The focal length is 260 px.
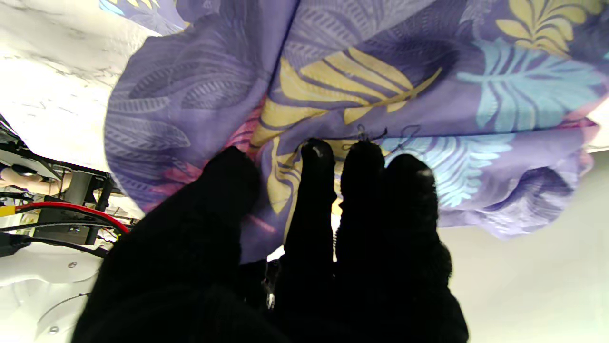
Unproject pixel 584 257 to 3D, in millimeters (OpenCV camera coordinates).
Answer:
(376, 99, 334)

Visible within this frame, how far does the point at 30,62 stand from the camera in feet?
1.028

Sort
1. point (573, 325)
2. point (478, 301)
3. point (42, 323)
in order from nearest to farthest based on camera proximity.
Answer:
point (42, 323), point (573, 325), point (478, 301)

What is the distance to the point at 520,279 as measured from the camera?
0.376m

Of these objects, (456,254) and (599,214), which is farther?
(456,254)

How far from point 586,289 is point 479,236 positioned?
138mm

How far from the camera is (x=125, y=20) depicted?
23.7 centimetres

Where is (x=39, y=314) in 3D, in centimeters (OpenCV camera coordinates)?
(-21.6, 11.0, 21.2)

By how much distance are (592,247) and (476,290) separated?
155mm

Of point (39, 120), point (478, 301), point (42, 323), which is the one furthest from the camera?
point (39, 120)

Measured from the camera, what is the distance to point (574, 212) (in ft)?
1.176

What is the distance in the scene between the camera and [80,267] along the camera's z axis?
24.6 centimetres

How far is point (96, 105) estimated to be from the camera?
39.8 cm

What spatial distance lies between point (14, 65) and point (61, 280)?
11.63 inches

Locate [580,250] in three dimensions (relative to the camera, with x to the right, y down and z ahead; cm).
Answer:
(37.6, 9.1, 33.9)

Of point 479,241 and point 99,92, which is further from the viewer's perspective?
point 479,241

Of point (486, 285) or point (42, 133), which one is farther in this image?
point (42, 133)

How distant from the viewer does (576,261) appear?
0.339 metres

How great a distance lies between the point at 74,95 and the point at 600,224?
0.752m

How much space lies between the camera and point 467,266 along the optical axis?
17.14 inches

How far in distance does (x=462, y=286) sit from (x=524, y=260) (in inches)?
3.86

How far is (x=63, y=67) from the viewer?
12.51 inches

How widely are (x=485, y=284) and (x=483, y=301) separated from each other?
26 millimetres
